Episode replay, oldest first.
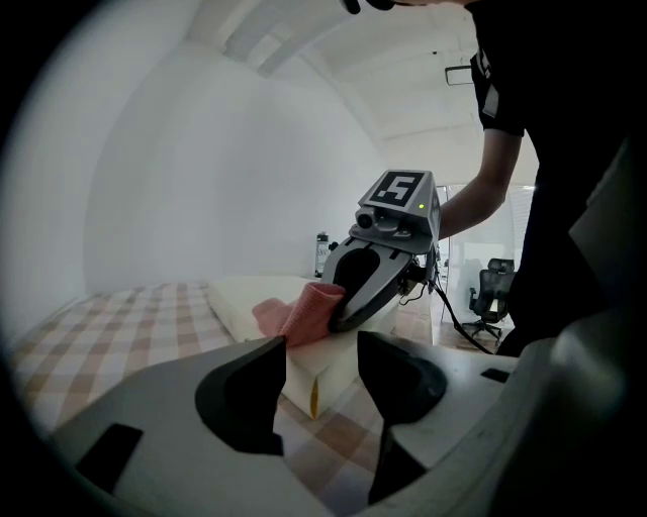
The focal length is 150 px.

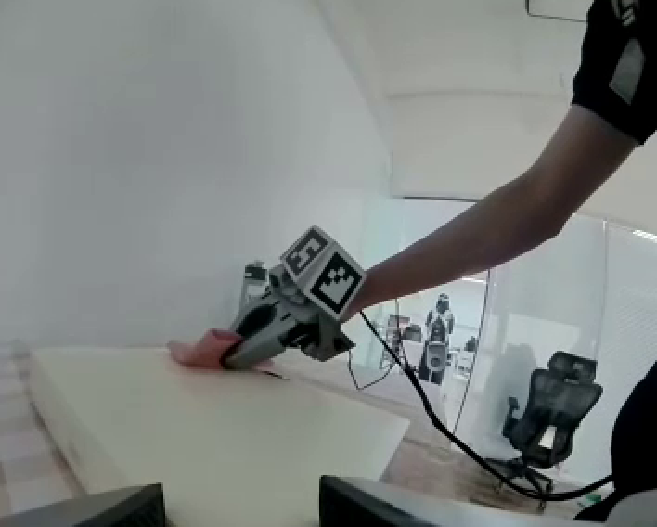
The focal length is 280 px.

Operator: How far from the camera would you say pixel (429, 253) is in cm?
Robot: 36.7
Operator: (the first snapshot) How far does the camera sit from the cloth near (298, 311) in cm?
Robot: 10.4
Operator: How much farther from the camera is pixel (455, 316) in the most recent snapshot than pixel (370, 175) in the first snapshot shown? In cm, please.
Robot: 140.5
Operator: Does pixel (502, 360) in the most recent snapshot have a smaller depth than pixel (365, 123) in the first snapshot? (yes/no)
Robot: no
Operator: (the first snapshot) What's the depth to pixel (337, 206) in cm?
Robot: 108.9
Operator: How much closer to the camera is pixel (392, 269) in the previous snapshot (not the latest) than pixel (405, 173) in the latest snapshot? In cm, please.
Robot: 299.2
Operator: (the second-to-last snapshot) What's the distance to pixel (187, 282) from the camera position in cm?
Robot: 41.4
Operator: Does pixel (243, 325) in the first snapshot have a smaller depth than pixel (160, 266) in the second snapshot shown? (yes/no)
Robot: yes
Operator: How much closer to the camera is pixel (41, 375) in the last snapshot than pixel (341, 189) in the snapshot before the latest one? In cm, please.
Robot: 100.7
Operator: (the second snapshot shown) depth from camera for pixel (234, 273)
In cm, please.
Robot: 82.9
